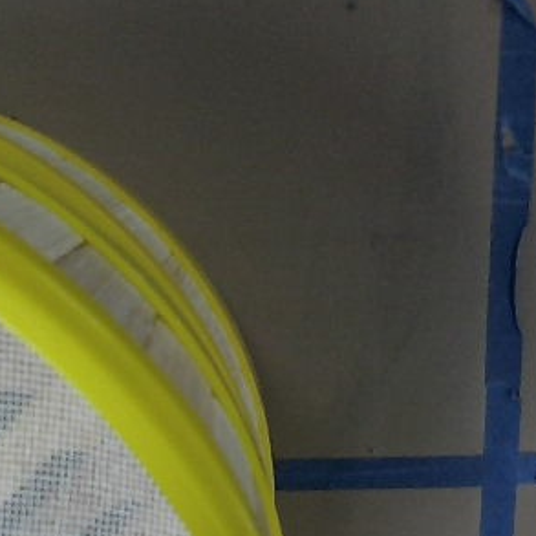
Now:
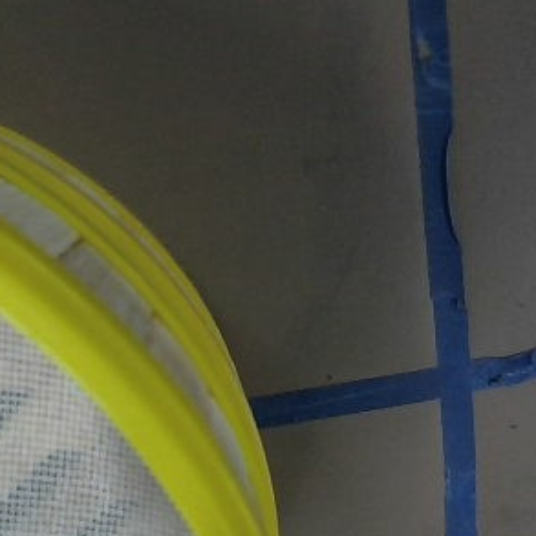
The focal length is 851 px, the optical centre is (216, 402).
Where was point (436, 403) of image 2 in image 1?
[477, 491]
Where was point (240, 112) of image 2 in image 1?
[314, 180]
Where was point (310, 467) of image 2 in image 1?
[340, 535]
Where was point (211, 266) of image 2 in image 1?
[266, 325]
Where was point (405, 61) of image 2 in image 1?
[487, 148]
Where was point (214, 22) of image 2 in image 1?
[300, 91]
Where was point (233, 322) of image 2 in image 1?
[281, 383]
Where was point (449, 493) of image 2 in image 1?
out of view
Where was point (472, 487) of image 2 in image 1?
out of view
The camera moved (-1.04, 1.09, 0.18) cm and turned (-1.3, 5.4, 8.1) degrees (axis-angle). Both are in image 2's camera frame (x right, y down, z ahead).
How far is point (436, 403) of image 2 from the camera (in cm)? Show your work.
Match in image 1: (477, 491)
Lens distortion: small
Corrected for the turn = (477, 491) rotated by (1.3, -5.4, -8.1) degrees = (400, 439)
Parallax in x = 400 - 436 = -36 px
Pixels from centre = 400 - 216 = 184 px
Depth = (focal length * move right - pixels from centre * move ahead) / parallax = (851 * (-1.04) - 184 * 0.18) / (-36) = (-885.04 - 33.12) / (-36) = -918.16 / (-36) = 25.5 cm
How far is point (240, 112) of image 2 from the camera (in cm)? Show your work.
Match in image 1: (314, 180)
Lens distortion: small
Corrected for the turn = (314, 180) rotated by (1.3, -5.4, -8.1) degrees = (200, 154)
Parallax in y = 154 - 112 = 42 px
Pixels from centre = 154 - 402 = -248 px
Depth = (focal length * move down - pixels from centre * move ahead) / parallax = (851 * 1.09 - (-248) * 0.18) / 42 = (927.59 - (-44.64)) / 42 = 972.23 / 42 = 23.1 cm
